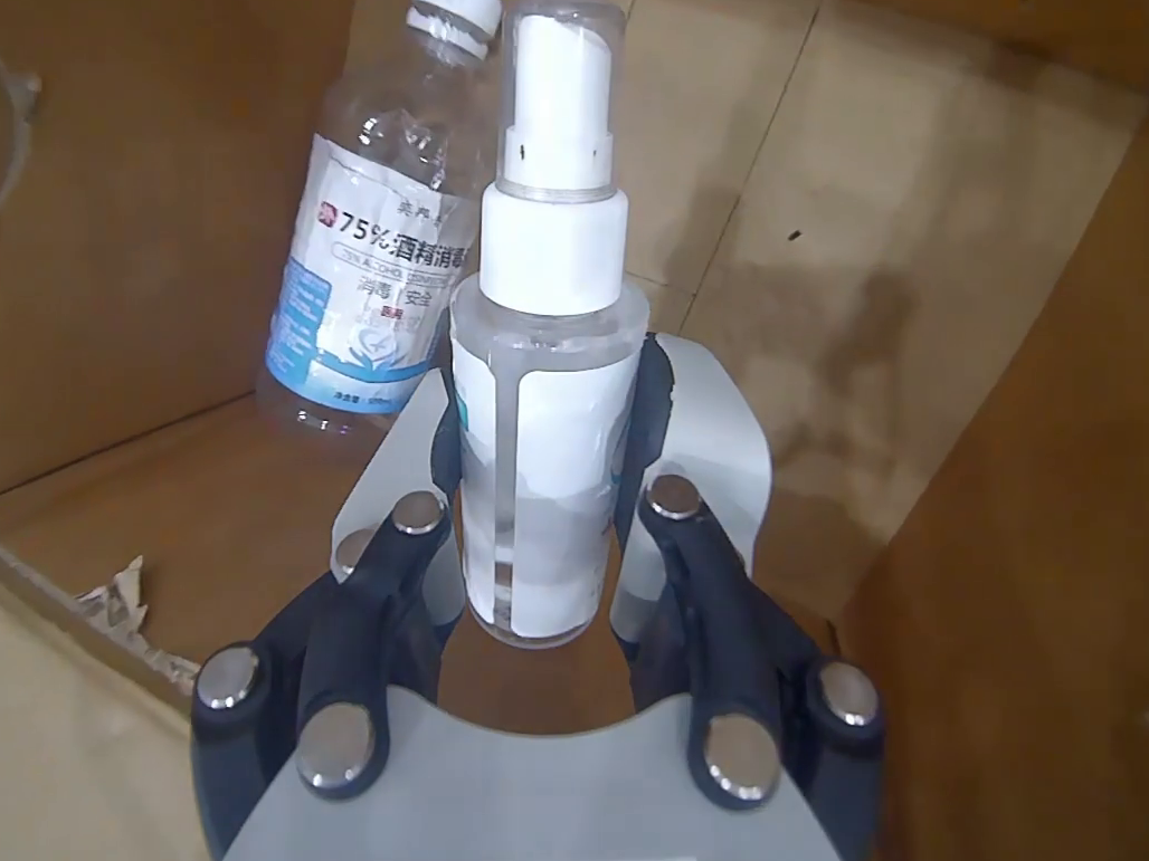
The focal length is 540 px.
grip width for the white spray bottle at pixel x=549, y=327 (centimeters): 3.7
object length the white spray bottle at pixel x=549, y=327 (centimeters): 13.4
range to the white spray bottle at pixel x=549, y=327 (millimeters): 96
